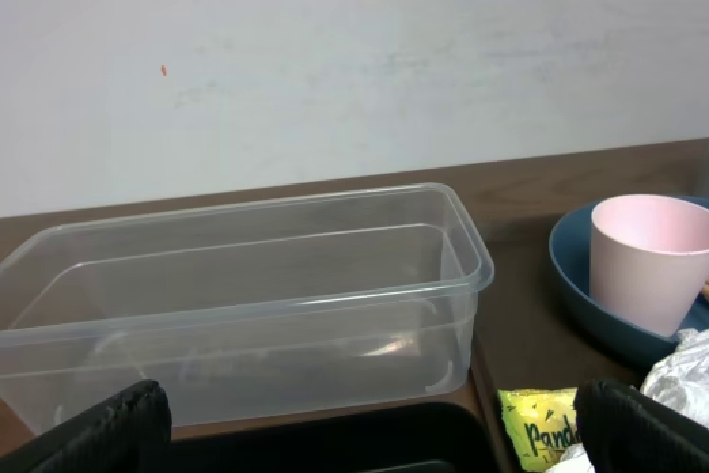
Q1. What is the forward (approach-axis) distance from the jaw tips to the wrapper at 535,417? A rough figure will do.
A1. 12cm

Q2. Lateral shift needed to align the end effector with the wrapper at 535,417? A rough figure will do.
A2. Right 10cm

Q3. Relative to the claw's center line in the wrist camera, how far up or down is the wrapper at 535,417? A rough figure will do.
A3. Down 13cm

